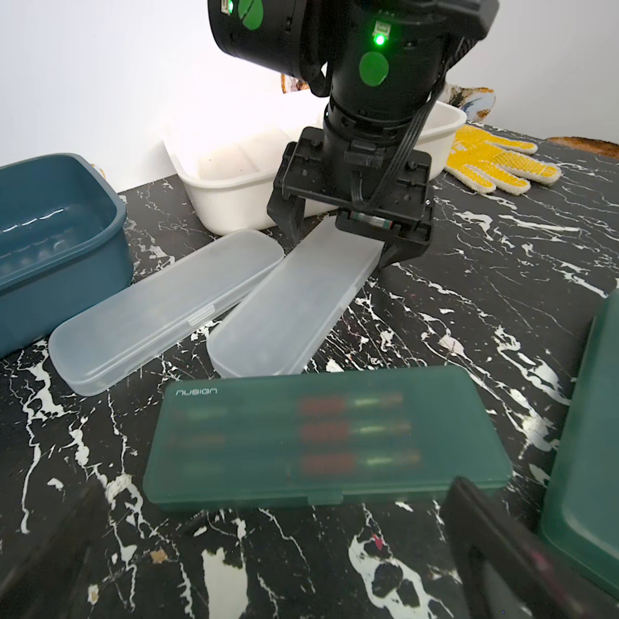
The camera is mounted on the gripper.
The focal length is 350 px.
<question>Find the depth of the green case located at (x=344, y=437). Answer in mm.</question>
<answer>The camera is 201 millimetres from the green case located at (x=344, y=437).</answer>
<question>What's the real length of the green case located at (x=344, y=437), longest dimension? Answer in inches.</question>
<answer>Looks like 7.8 inches.</answer>
